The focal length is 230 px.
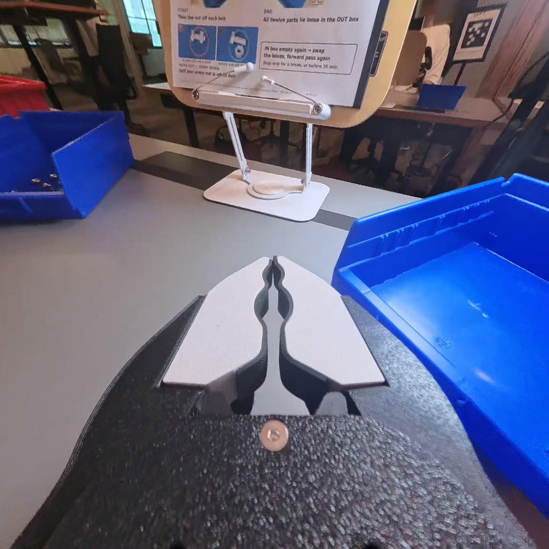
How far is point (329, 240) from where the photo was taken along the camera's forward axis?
362 mm

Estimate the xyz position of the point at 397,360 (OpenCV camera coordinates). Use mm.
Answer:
(37, 26, 70)

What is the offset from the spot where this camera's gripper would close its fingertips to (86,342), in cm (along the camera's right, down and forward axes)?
(-18.8, 7.6, 8.7)

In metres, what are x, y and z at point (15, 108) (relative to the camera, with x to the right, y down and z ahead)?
(-0.675, -0.432, 0.600)

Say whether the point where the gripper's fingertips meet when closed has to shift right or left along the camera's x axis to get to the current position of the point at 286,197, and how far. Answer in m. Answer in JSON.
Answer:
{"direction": "right", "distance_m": 0.024}

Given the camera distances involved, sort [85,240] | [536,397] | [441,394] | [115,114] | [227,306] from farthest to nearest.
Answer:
[115,114], [85,240], [536,397], [227,306], [441,394]

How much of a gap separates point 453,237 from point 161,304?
390mm

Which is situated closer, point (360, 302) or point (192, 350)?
point (192, 350)

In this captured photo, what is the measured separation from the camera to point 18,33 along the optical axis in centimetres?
241.9

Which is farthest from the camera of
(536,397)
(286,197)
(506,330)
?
(286,197)

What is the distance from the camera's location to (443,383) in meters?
0.16

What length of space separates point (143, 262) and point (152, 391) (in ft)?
0.97

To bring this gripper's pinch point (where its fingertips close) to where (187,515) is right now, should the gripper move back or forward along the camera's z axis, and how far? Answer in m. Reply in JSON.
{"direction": "back", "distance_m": 0.105}

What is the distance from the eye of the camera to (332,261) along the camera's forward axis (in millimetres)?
327

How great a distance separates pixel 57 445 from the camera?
17.1 centimetres

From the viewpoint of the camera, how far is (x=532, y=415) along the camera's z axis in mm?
190

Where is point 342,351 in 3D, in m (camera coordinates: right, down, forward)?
(0.022, 0.024, 0.073)

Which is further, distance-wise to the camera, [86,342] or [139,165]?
[139,165]

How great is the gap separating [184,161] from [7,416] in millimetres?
569

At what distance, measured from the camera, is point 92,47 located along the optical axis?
2.64 m

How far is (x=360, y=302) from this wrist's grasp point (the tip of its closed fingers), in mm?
119

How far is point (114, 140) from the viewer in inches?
18.54

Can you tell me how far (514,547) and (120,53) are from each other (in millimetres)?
4076

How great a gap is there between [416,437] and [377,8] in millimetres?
390

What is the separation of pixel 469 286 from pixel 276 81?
0.37m

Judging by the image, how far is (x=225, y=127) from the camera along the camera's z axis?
6.822 ft

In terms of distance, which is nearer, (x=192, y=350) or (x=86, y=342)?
(x=192, y=350)
